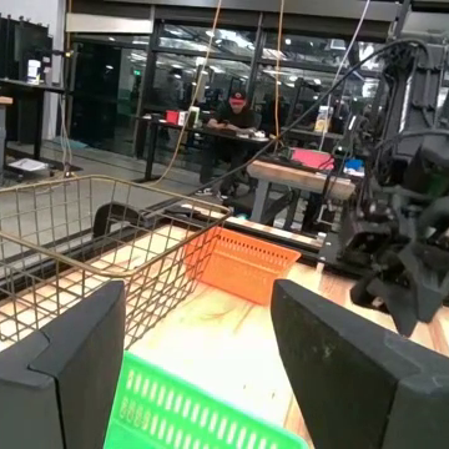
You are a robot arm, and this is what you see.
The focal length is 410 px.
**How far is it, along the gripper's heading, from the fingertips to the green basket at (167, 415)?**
13cm

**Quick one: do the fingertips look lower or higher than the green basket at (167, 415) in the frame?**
higher

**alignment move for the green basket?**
left by 1cm / down by 17cm

